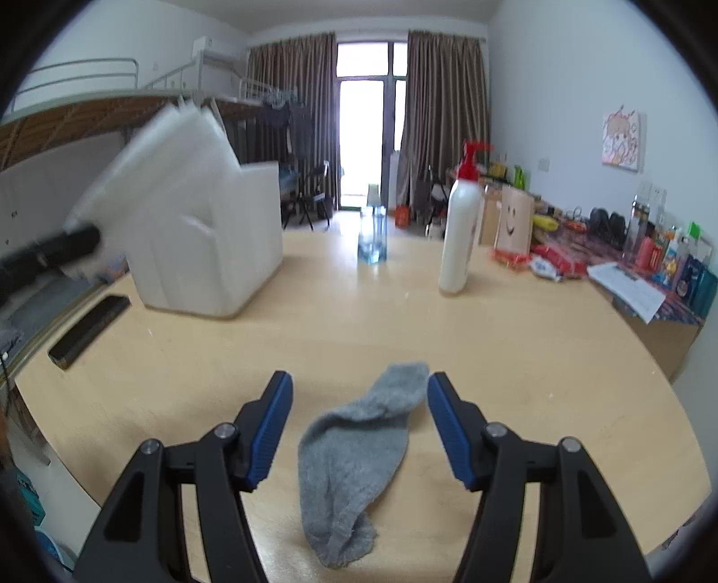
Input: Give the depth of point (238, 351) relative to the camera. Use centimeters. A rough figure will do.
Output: about 25 centimeters
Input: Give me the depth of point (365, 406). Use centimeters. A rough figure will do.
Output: about 18 centimeters
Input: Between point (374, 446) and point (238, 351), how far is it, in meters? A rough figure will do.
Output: about 0.16 meters
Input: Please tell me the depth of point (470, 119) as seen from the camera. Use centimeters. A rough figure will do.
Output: about 265 centimeters
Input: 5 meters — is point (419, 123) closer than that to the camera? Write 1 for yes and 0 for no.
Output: 1
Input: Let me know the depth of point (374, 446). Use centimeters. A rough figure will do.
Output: about 16 centimeters
